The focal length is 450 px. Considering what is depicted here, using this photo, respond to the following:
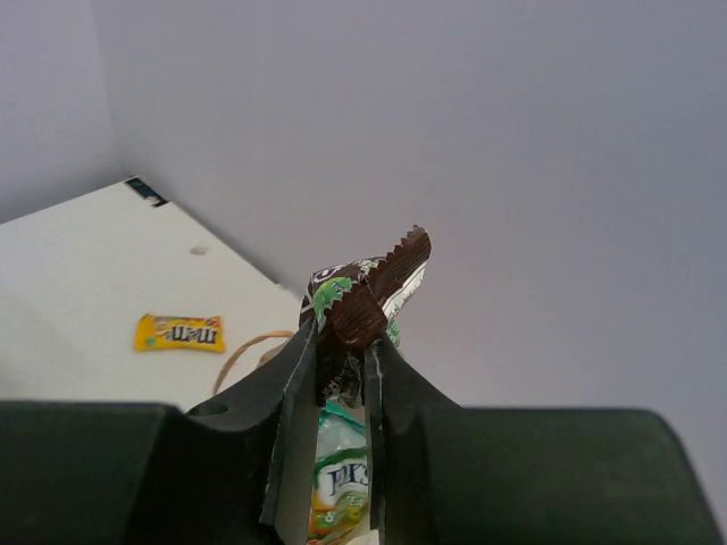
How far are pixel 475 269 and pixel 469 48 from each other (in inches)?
10.24

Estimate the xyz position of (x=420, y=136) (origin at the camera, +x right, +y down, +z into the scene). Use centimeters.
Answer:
(6.8, -17.0, 53.0)

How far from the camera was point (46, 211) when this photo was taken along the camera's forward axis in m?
0.844

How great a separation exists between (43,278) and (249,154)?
0.404m

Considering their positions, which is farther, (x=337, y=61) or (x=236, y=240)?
(x=236, y=240)

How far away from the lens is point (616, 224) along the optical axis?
44.9cm

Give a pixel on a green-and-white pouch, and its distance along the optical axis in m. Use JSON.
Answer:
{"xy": [339, 488], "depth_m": 0.399}

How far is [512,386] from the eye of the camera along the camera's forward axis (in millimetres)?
641

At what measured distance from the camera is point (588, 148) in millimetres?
430

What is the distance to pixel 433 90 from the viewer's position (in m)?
0.493

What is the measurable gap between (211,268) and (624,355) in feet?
2.239

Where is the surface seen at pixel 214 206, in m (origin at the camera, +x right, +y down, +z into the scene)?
(-0.291, -0.142, 0.863)

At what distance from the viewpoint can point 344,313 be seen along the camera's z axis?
0.124 metres

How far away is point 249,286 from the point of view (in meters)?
0.827

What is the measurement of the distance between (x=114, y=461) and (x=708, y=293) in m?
0.531

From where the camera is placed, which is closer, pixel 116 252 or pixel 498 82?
pixel 498 82

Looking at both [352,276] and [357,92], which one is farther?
[357,92]

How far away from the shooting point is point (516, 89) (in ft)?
1.452
